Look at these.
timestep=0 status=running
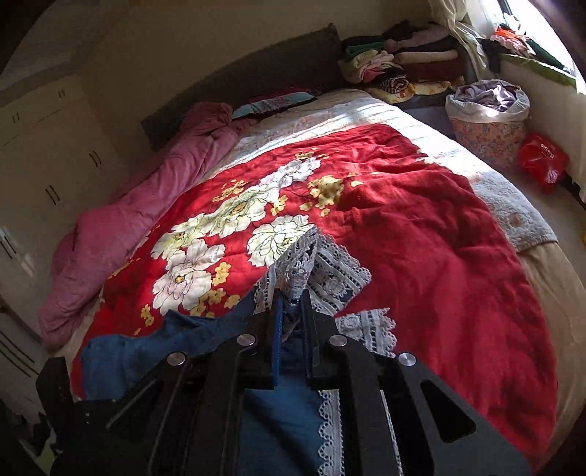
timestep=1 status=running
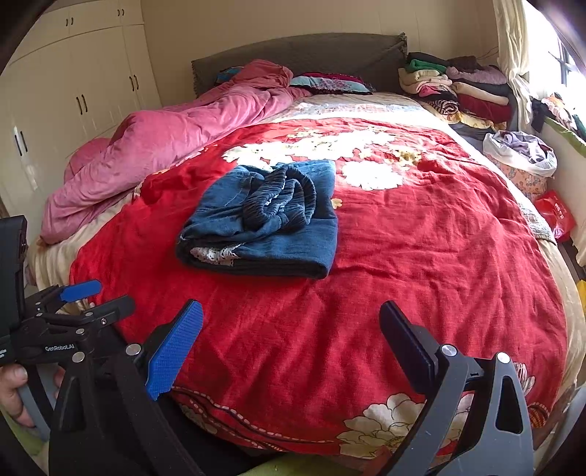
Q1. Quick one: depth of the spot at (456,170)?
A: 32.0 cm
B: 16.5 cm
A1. A: 32.0 cm

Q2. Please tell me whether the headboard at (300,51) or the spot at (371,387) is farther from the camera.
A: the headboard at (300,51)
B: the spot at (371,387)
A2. A: the headboard at (300,51)

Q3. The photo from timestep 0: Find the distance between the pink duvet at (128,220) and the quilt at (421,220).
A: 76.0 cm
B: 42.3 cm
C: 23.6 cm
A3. A: 76.0 cm

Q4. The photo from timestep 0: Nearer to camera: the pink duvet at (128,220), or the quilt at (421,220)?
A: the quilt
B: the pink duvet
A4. A: the quilt

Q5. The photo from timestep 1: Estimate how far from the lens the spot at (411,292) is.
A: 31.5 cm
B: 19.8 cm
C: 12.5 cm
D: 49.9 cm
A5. B: 19.8 cm

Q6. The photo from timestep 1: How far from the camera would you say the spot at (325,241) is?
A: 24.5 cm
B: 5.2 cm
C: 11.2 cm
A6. A: 24.5 cm

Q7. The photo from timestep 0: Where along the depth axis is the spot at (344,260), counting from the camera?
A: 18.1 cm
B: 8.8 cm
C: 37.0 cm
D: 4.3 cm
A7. A: 18.1 cm

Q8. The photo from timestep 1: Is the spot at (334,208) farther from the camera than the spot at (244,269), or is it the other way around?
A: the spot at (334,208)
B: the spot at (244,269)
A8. A: the spot at (334,208)

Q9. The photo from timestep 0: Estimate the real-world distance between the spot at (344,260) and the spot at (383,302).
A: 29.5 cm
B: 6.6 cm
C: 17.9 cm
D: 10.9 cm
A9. B: 6.6 cm

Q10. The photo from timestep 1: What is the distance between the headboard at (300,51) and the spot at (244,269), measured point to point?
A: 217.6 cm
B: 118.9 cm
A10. A: 217.6 cm

